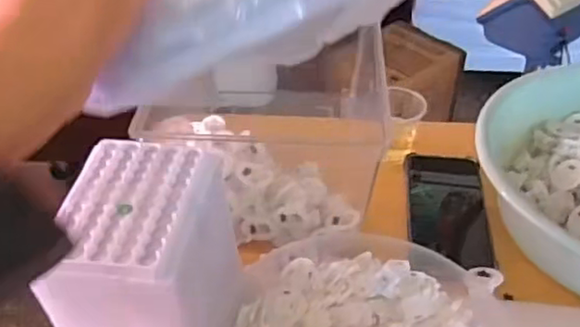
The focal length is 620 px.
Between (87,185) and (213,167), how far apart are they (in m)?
0.09

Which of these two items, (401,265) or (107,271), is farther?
(401,265)

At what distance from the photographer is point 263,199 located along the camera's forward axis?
55.7cm

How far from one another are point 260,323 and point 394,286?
11.3 cm

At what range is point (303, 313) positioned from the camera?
1.610ft

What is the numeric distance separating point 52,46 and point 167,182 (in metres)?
0.21

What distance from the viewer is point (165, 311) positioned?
1.276 ft

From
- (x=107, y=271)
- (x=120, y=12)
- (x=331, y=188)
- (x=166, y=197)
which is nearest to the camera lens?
(x=120, y=12)

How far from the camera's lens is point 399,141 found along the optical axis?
0.69 meters

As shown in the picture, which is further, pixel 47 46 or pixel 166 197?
pixel 166 197

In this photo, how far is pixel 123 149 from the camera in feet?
1.52

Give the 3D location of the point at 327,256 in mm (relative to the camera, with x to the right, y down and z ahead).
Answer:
(34, 84, 555)

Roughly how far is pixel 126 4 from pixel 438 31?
1.67 metres

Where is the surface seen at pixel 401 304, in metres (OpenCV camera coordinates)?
(0.091, 0.115, 0.501)

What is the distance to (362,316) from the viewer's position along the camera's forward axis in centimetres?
49.9

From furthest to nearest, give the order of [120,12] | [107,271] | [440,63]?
1. [440,63]
2. [107,271]
3. [120,12]

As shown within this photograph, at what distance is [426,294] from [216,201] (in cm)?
18.8

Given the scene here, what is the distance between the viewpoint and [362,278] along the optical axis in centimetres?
51.9

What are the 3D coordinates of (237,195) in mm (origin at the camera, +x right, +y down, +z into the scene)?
(-47, 30, 555)

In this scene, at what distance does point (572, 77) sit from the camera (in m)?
0.70

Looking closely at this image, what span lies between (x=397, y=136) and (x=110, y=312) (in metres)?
0.40

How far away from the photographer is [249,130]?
0.68 meters

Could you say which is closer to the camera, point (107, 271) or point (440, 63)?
point (107, 271)
